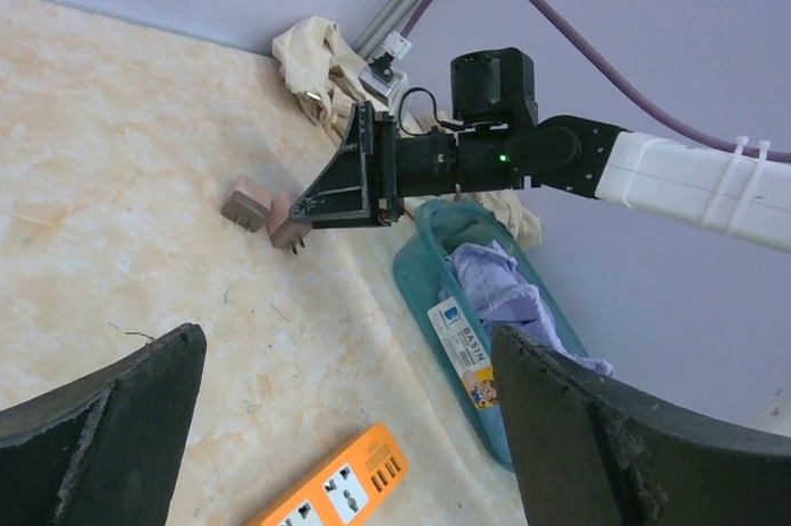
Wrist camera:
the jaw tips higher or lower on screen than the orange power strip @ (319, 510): Higher.
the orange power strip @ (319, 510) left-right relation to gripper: Left.
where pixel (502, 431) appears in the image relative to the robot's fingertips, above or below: Below.
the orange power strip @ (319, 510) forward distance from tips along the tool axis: 0.4in.
